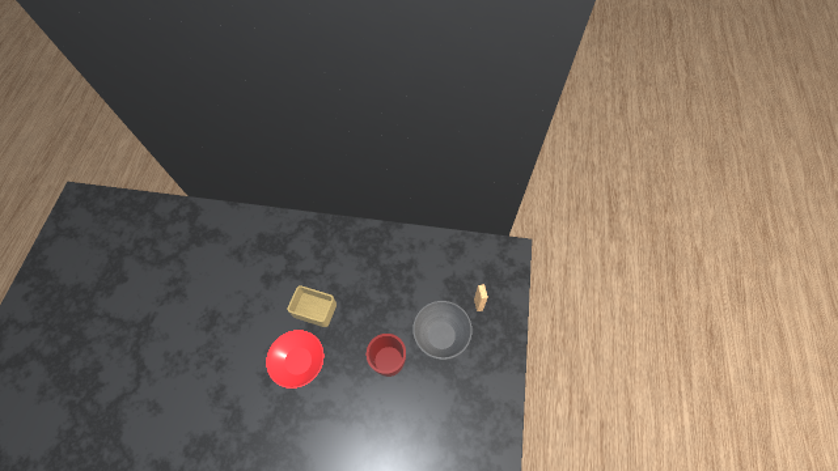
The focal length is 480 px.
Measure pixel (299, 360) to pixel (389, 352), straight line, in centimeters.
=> About 18.9cm.
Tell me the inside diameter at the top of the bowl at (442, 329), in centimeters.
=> About 11.4cm.
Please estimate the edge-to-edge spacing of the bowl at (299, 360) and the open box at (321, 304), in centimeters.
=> About 2.5cm.
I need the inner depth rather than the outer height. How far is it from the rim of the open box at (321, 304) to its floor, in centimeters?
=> About 3.9cm.
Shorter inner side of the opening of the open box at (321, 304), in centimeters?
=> About 5.5cm.
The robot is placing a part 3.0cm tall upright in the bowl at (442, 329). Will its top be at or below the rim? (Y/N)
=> Y.
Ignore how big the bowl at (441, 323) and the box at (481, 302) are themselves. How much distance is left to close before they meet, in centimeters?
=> About 3.4cm.
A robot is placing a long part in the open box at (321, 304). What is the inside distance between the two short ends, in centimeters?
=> About 7.8cm.
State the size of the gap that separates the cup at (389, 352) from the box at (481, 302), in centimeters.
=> About 17.8cm.
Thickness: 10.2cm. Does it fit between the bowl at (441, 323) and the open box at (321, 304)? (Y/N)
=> Y.
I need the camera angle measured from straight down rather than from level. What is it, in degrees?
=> About 26 deg.
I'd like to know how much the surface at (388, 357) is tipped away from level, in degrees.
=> About 0 deg.
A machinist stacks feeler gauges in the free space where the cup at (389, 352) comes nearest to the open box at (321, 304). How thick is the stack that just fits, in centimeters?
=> About 11.6cm.
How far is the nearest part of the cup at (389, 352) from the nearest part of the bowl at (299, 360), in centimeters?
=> About 9.5cm.
